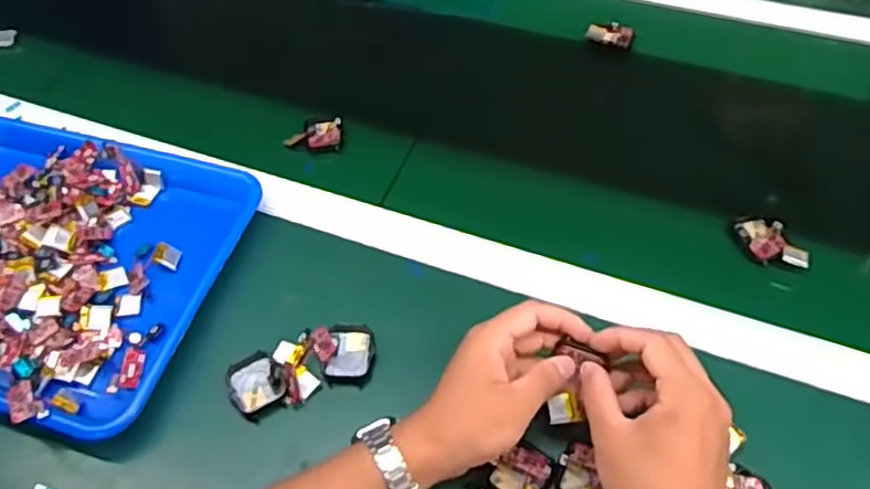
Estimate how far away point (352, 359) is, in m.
0.534
